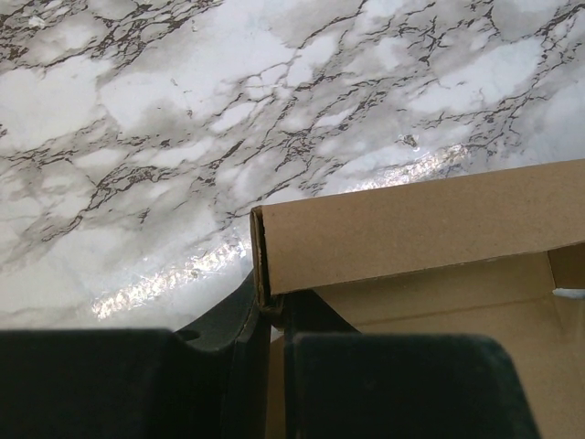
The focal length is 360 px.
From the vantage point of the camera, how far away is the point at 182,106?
0.569 feet

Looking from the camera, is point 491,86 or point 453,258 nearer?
point 453,258

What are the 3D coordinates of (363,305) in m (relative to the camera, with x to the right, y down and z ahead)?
(0.031, 0.037, 0.160)

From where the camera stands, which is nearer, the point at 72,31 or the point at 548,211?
the point at 548,211

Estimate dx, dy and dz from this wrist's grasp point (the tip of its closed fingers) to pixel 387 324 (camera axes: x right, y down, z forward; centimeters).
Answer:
(4.7, 2.6, 0.9)

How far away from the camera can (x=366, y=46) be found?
178mm

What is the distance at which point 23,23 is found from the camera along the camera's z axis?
0.578ft

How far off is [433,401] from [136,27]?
8.14 inches

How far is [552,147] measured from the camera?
174mm

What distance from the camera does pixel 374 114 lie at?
17.5 centimetres

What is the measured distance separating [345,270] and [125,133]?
141 mm

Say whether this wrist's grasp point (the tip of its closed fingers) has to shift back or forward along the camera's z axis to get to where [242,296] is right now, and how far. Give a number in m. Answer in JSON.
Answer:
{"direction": "back", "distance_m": 0.047}

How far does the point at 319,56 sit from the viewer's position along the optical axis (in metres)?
0.177

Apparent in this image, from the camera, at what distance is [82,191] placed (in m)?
0.168

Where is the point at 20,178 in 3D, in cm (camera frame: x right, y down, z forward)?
(-13.1, -2.1, 16.9)

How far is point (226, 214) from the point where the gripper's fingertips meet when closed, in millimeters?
40

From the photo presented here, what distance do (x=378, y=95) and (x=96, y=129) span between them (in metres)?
0.138

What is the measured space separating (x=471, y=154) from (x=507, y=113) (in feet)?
0.094

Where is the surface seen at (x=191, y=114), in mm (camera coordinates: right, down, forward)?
(-50, -53, 173)

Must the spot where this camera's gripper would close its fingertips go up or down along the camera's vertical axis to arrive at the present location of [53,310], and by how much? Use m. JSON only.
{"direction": "down", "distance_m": 0.021}

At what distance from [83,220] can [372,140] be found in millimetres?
142

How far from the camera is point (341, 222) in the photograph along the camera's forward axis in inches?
3.41

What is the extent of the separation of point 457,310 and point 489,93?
108 mm

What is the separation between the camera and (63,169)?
16.9cm
